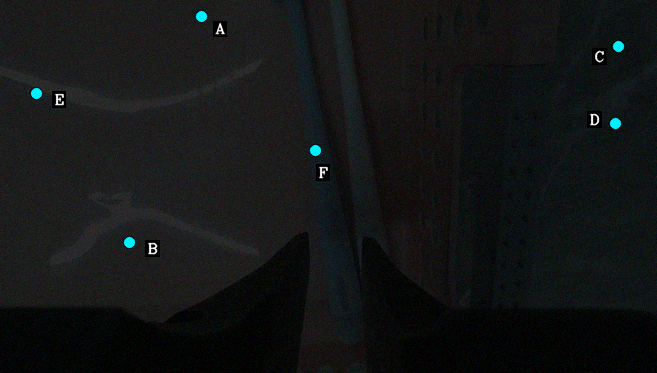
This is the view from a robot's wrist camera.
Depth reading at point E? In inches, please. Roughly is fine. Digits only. 6
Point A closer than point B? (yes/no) yes
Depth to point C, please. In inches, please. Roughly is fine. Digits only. 6
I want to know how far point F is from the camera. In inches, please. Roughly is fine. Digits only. 7
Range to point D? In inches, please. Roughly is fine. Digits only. 7
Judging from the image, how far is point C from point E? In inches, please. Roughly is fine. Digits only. 10
